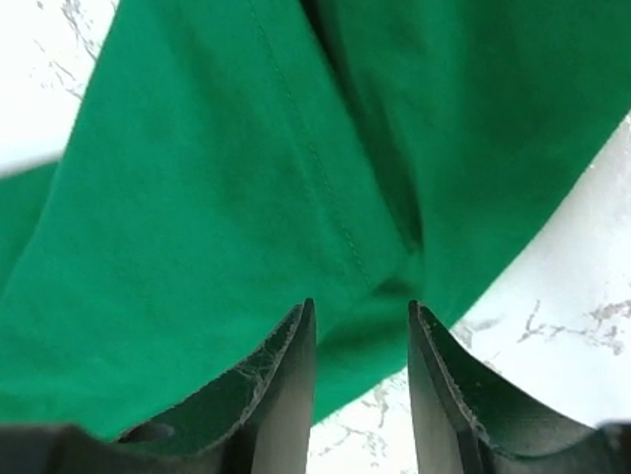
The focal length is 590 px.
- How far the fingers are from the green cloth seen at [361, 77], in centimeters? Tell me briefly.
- Roughly 7.7cm.
